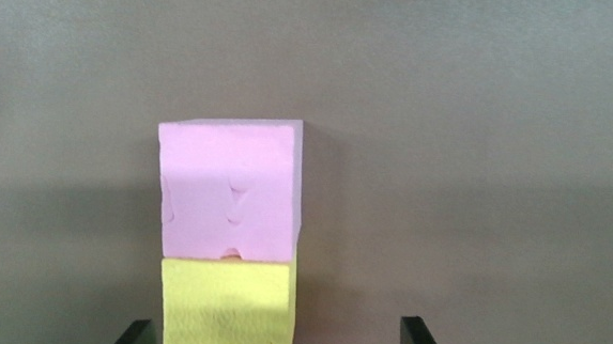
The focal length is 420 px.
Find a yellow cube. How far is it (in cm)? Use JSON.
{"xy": [230, 310], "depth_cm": 18.9}
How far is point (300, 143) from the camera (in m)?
0.216
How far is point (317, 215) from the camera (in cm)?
24.1
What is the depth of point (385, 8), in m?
0.221
